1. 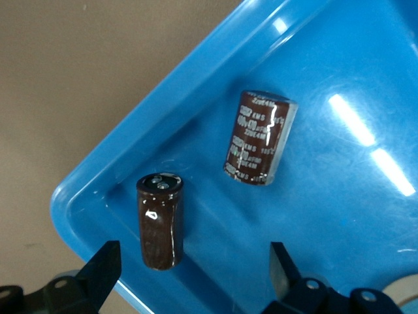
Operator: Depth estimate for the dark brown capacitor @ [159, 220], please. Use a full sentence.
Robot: The distance from the camera to the dark brown capacitor @ [159, 220] is 0.155 metres.
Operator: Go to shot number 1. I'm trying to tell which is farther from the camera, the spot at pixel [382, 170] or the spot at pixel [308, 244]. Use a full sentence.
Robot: Of the two, the spot at pixel [382, 170] and the spot at pixel [308, 244], the farther is the spot at pixel [308, 244].
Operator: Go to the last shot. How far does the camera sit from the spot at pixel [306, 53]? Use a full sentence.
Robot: The z-distance from the camera to the spot at pixel [306, 53] is 0.133 metres.
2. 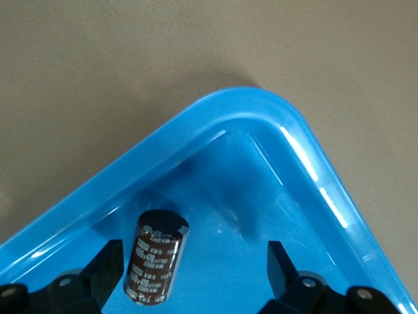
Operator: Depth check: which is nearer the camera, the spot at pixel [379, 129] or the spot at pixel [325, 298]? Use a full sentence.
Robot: For the spot at pixel [379, 129] versus the spot at pixel [325, 298], closer to the camera is the spot at pixel [325, 298].
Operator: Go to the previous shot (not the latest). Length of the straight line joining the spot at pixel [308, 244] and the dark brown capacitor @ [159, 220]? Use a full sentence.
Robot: The Euclidean distance from the spot at pixel [308, 244] to the dark brown capacitor @ [159, 220] measures 0.105 metres.
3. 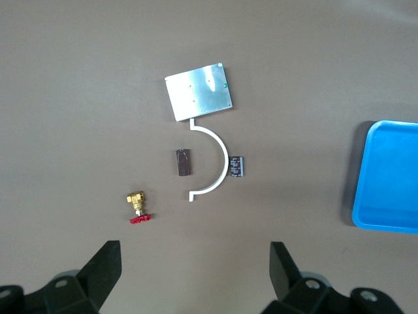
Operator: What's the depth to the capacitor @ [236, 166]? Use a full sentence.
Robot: The image puts the capacitor @ [236, 166] at a depth of 0.601 metres.
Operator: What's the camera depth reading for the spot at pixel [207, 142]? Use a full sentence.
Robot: The image puts the spot at pixel [207, 142] at a depth of 0.614 metres.
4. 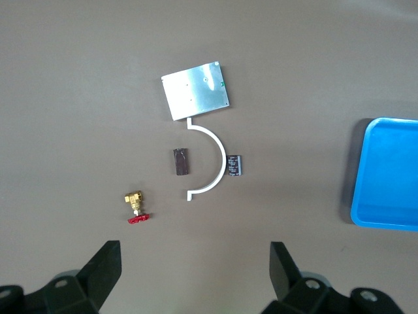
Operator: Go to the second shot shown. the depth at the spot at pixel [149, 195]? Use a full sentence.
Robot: Seen from the camera, the spot at pixel [149, 195] lies at a depth of 0.153 metres.
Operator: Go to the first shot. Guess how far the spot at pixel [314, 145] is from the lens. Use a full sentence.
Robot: Measured from the camera, the spot at pixel [314, 145] is 0.151 metres away.
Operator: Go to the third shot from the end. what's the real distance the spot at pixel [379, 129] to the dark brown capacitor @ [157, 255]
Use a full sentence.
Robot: The distance of the spot at pixel [379, 129] from the dark brown capacitor @ [157, 255] is about 0.146 metres.
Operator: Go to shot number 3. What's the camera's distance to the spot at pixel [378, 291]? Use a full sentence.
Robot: Measured from the camera, the spot at pixel [378, 291] is 0.098 metres away.
